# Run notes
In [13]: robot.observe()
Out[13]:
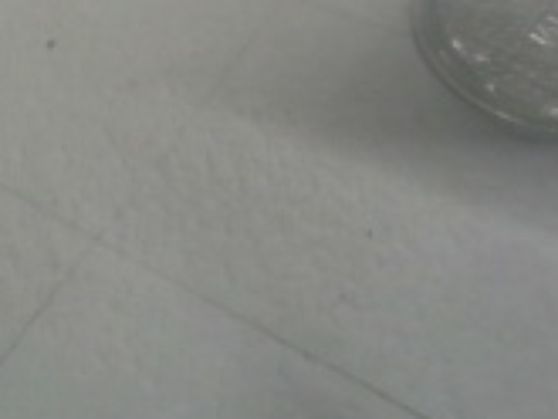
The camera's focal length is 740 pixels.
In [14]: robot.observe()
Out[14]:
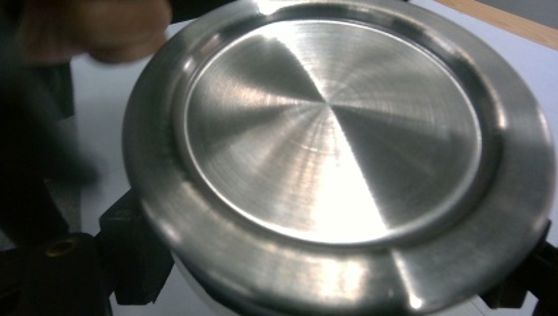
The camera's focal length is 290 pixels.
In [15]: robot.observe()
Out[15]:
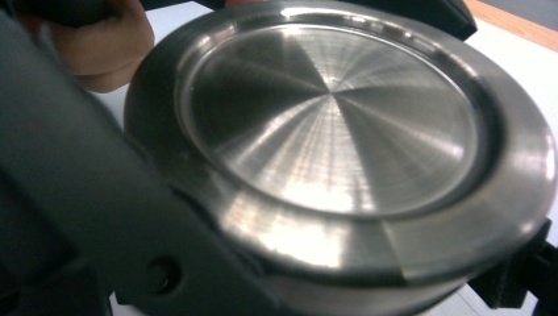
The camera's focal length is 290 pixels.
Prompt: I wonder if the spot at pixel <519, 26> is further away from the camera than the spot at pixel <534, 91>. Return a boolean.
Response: true

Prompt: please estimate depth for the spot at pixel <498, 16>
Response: 40.7 centimeters

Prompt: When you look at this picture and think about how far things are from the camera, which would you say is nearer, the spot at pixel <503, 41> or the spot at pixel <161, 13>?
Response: the spot at pixel <503, 41>

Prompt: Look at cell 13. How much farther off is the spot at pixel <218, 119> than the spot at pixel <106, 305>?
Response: 2.8 centimeters

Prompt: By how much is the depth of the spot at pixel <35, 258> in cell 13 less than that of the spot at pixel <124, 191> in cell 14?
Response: 6.2 centimeters

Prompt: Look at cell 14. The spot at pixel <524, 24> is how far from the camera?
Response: 39.6 centimeters

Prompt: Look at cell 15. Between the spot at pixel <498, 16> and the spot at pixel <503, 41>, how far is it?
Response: 11.0 centimeters

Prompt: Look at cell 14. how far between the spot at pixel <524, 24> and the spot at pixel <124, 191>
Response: 53.9 centimeters

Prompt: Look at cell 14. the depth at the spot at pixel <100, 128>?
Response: 28.2 centimeters

